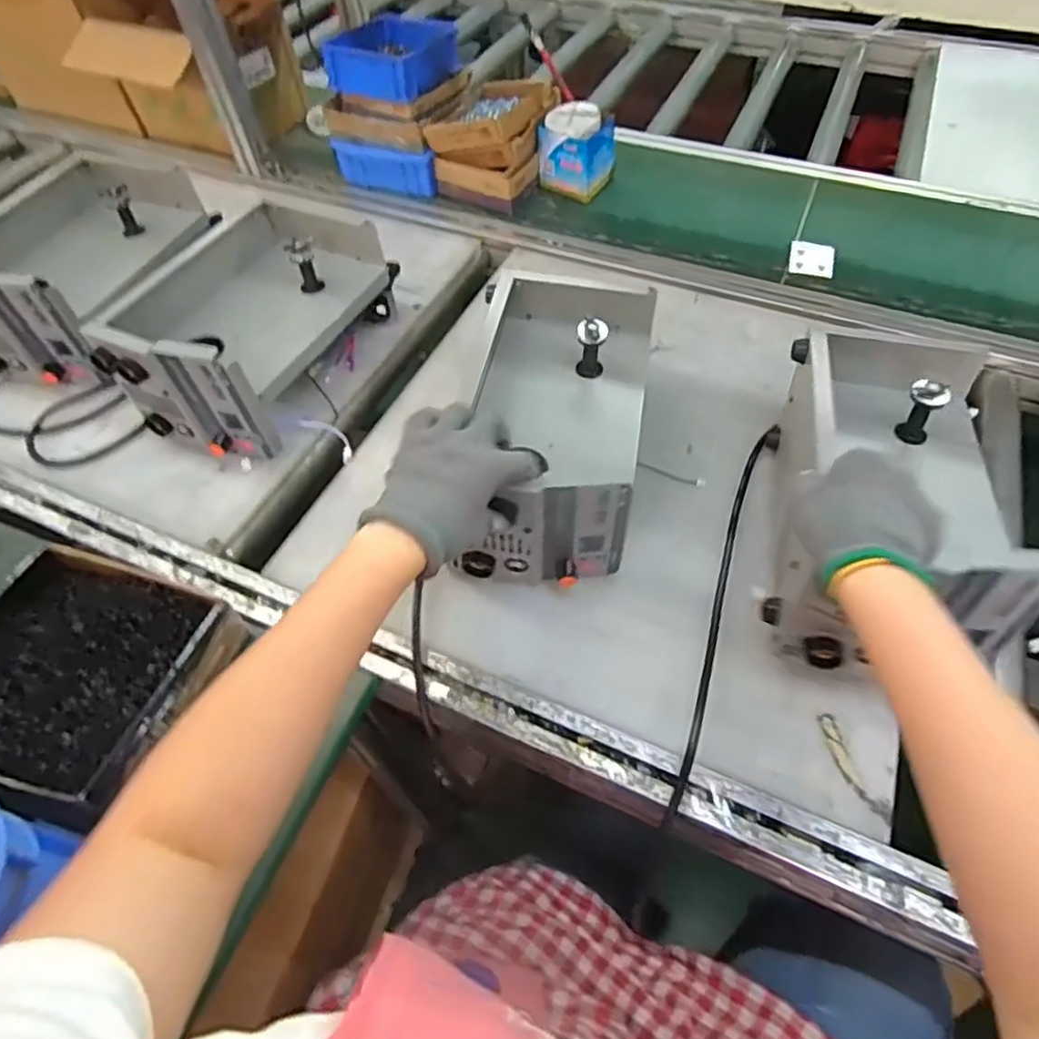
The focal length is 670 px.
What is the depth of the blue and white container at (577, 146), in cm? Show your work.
Edge pixels: (581, 100), (581, 203)
Physical size ≈ 16.3 cm
Size in pixels = 203 - 100 = 103 px
Distance = focal length · physical size / size in pixels = 670 · 16.3 / 103 = 106.0 cm
